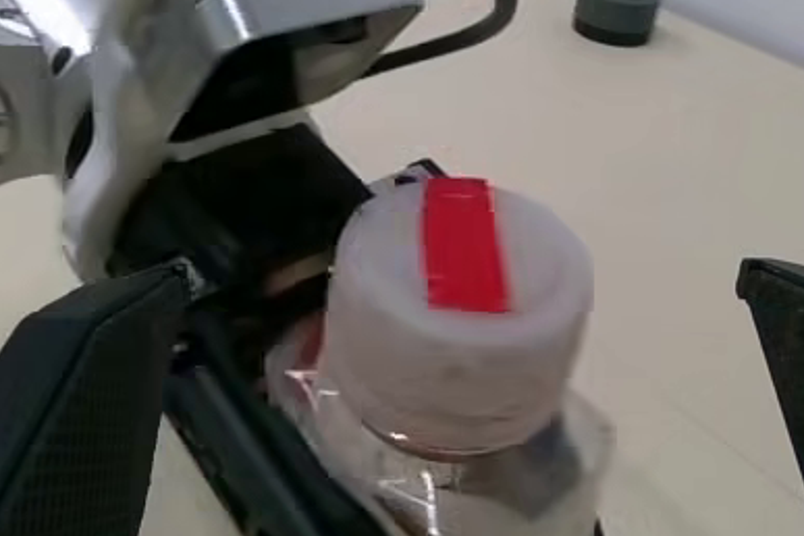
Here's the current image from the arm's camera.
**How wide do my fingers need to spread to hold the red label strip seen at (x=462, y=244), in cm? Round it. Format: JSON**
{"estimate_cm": 1}

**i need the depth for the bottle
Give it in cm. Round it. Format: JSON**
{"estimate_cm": 12}

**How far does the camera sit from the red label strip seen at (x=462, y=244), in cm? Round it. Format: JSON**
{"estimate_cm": 13}

